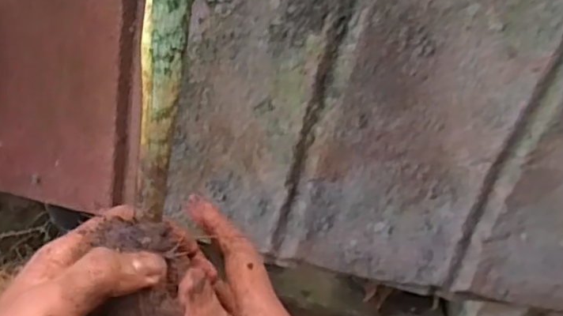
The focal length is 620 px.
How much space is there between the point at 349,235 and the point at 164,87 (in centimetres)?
46.9

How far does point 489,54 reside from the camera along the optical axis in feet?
2.03

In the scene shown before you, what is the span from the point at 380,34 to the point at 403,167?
0.16 metres

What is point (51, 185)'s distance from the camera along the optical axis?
719mm

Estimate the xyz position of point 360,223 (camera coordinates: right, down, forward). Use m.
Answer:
(0.083, 0.074, 0.722)

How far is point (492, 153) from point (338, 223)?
0.565 feet

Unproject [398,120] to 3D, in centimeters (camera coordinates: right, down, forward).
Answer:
(11.3, -3.8, 65.7)

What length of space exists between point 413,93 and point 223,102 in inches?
7.42

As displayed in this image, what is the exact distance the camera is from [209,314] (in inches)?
10.57

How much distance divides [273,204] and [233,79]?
0.16 m

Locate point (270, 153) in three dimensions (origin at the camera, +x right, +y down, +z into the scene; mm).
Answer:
(-15, -5, 677)

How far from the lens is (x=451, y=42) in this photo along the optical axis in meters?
0.61

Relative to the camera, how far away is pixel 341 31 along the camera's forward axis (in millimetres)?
593

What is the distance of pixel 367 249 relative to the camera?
73.2cm

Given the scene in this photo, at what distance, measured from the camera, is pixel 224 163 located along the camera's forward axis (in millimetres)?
692

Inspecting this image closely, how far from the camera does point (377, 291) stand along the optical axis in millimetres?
934

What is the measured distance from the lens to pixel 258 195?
0.70 metres

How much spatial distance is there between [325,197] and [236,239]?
14.55 inches
